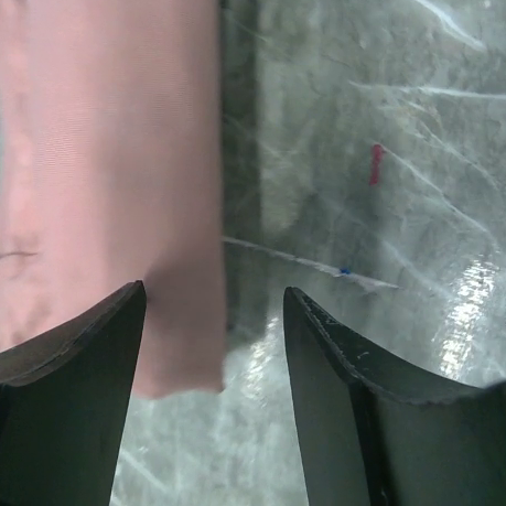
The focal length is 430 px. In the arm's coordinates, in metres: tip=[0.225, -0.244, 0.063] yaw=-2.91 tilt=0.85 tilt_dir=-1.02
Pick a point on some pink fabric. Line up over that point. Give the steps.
Pink fabric: at (105, 62)
Going straight down, the gripper lands at: (256, 273)
Error right in the image ≈ -0.043 m
Error up in the image ≈ 0.083 m
Image right, in the arm's axes = (cos(yaw), sin(yaw)) = (cos(-2.91), sin(-2.91)) = (-0.973, -0.230)
Image up, in the arm's axes = (-sin(yaw), cos(yaw)) = (0.230, -0.973)
Move = error right × image right + error up × image up = -0.043 × (-0.973, -0.230) + 0.083 × (0.230, -0.973) = (0.061, -0.071) m
New position = tip + move = (0.225, -0.244) + (0.061, -0.071) = (0.286, -0.315) m
Distance to move = √(0.061² + (-0.071)²) = 0.094 m
Lined up before the move (within 0.02 m)? 0.094 ≥ 0.02, so no
